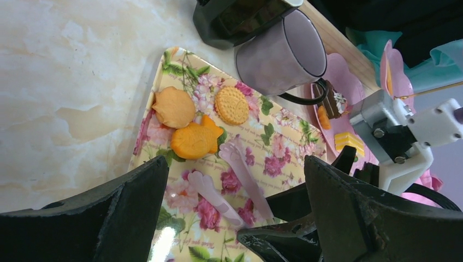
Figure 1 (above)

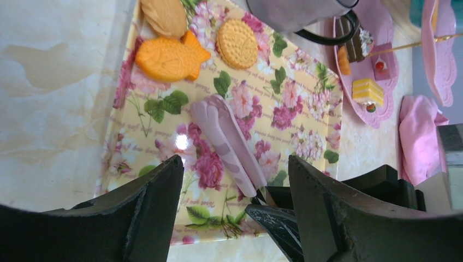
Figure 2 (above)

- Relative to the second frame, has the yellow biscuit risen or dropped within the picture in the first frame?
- Dropped
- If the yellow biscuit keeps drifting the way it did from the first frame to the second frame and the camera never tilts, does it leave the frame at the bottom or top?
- Top
